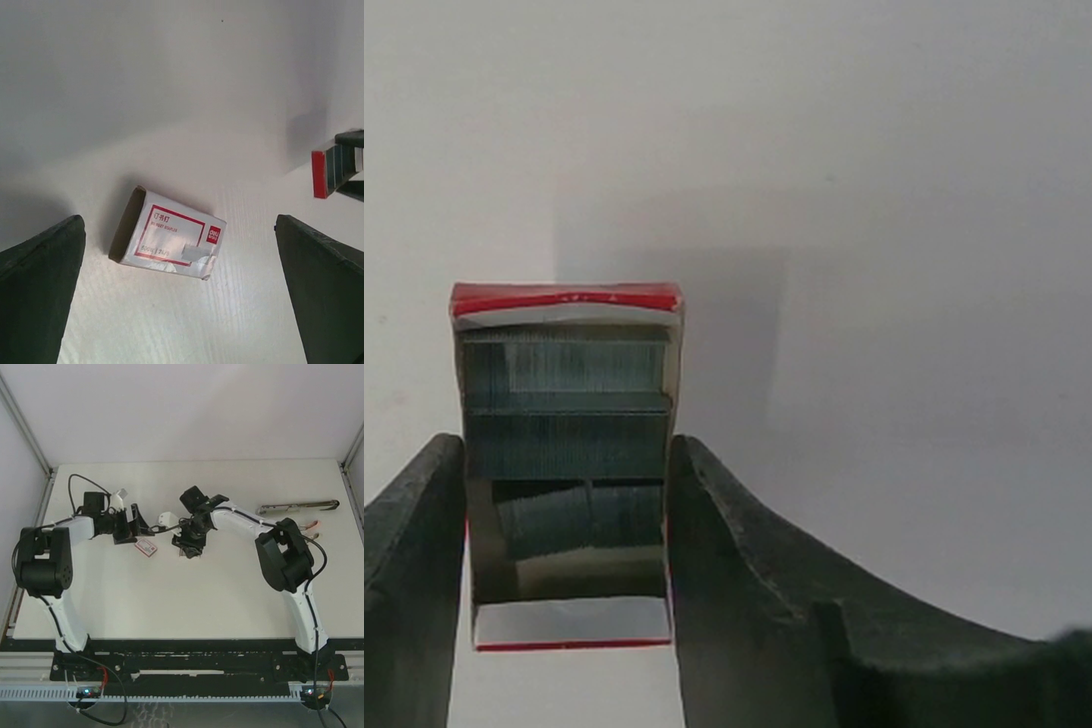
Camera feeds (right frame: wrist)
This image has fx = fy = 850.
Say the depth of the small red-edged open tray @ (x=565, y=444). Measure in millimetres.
138 mm
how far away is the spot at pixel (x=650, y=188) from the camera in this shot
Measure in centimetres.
15.6 cm
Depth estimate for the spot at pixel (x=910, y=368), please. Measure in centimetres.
17.6 cm
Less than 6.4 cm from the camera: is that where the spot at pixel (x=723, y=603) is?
No
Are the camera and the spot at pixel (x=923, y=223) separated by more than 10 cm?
Yes
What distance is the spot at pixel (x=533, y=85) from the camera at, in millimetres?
146 mm
